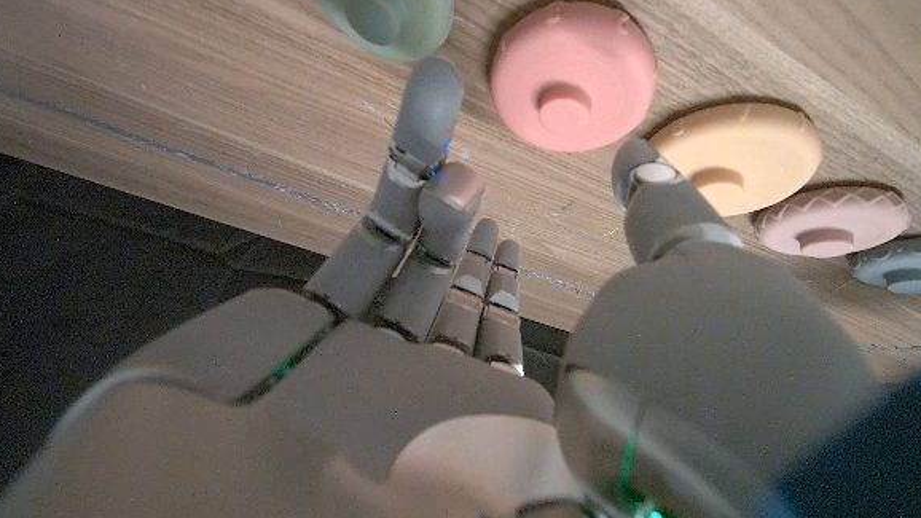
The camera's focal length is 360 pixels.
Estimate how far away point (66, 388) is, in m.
0.51
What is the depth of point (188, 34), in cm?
22.7
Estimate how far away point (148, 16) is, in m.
0.22
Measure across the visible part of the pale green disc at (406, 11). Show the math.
Actual span ~ 6.1 cm
Edges: (325, 11), (453, 11)
Span in the image = 453 - 325 = 128 px
